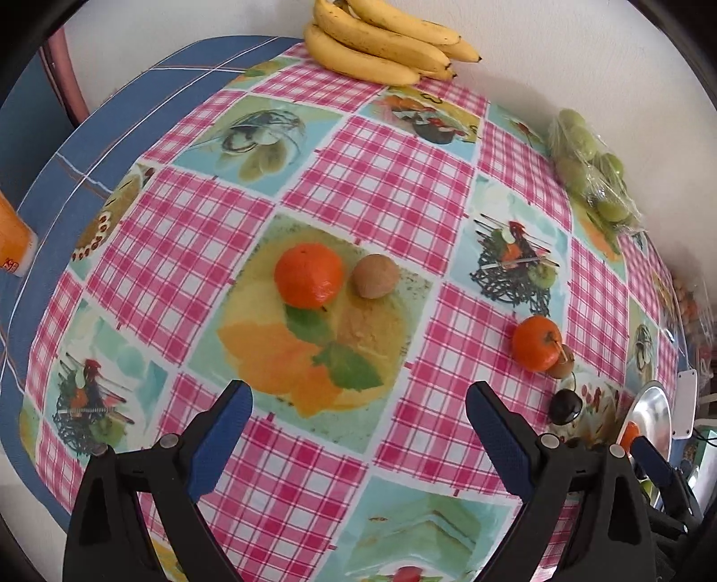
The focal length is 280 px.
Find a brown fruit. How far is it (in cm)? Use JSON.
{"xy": [374, 276], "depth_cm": 14.9}
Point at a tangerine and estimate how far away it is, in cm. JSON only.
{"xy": [309, 271], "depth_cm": 13.5}
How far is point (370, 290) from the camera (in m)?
0.151
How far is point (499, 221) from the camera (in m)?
0.201
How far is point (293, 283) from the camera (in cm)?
13.5
